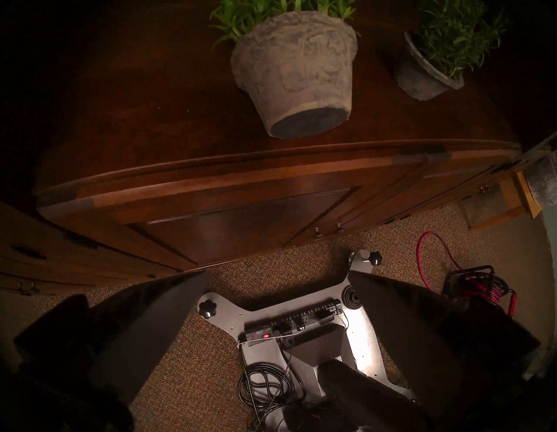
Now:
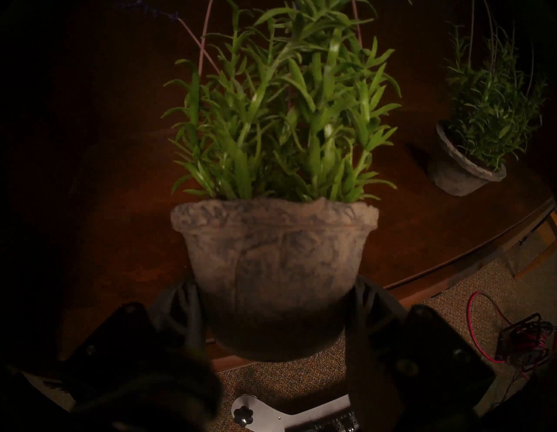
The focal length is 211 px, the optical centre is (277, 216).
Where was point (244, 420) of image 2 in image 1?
[208, 313]
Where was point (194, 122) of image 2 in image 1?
out of view
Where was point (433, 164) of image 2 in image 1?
[398, 66]
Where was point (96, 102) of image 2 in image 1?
out of view
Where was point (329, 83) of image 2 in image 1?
out of view
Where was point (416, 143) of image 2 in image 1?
[389, 52]
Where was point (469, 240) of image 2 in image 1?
[418, 131]
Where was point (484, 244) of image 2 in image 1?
[432, 140]
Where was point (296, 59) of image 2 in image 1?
out of view
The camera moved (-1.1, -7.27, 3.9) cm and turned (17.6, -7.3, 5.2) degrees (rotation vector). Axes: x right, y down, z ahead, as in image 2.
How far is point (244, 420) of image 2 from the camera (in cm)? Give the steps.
Match in image 1: (208, 313)
Lens distortion: too large to triangulate
Depth by eye ≈ 51.0 cm
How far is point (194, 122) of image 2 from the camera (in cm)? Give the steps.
Match in image 1: out of view, so can't triangulate
Depth by eye ≈ 9.6 cm
